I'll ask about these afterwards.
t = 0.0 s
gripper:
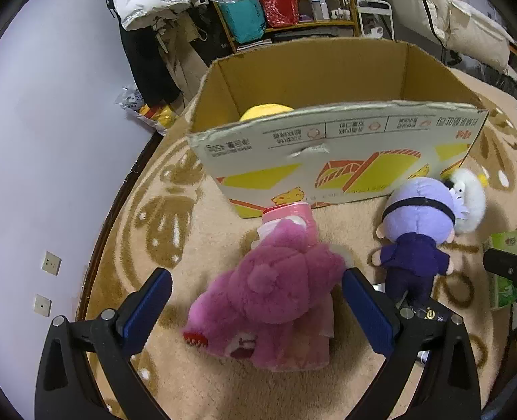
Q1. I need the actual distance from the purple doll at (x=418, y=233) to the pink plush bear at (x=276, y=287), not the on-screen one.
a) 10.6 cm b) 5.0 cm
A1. a

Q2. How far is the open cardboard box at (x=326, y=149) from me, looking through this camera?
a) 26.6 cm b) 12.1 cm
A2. b

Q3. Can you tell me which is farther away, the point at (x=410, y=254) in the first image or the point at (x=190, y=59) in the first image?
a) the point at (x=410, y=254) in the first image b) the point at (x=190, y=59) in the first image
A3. b

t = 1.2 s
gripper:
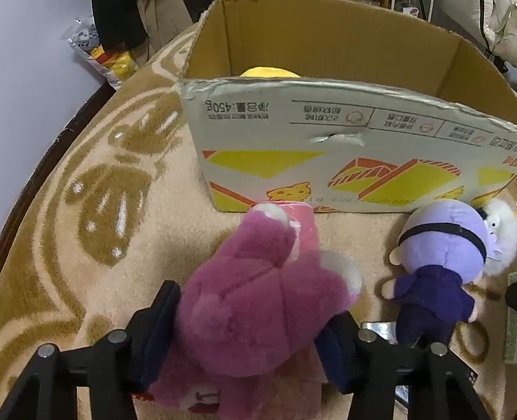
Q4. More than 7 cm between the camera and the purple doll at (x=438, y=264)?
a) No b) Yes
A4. b

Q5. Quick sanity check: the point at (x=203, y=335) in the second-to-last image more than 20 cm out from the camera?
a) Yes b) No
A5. b

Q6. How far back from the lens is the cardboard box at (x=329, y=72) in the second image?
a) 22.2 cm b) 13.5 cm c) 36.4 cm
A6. a

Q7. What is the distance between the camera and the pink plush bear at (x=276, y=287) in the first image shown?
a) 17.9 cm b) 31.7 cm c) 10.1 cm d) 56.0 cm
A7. c

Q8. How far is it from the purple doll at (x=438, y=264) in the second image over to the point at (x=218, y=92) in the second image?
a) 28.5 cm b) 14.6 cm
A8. b

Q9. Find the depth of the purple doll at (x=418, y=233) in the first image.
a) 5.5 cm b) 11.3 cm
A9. b

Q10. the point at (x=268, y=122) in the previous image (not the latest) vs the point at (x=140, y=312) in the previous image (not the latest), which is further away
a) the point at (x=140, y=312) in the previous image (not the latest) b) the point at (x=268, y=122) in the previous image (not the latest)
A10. b

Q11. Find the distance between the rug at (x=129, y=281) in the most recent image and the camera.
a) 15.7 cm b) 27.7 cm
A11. a

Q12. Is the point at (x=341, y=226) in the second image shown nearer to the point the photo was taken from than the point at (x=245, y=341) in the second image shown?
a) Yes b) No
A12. b

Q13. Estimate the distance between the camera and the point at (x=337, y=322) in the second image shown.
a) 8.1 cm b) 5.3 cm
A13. a

